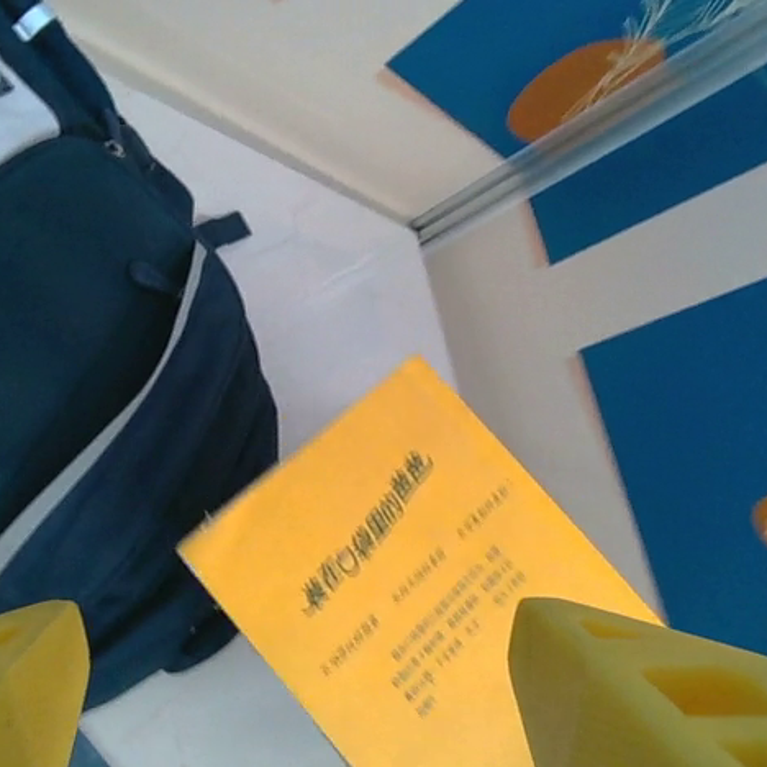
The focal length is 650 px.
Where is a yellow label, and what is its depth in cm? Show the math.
Position in the image: (376, 566)
Edge pixels: (305, 706), (554, 504)
Size in the image = sqrt((554 - 305)^2 + (706 - 504)^2) = 321 px
True size: about 13.7 cm
Distance = focal length * true size / size in the image = 650 * 13.7 / 321 = 27.7 cm
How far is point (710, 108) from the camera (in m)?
0.677
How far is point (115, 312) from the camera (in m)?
0.319
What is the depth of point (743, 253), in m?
0.643
